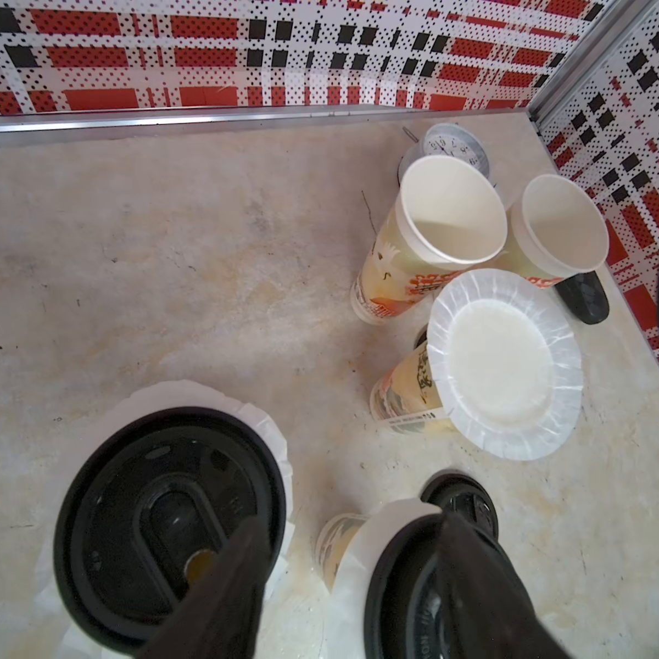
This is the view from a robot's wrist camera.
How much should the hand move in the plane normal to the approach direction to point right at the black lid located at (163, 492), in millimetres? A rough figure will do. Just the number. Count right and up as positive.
[-75, -36]
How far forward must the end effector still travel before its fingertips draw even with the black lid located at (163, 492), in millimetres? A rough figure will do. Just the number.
43
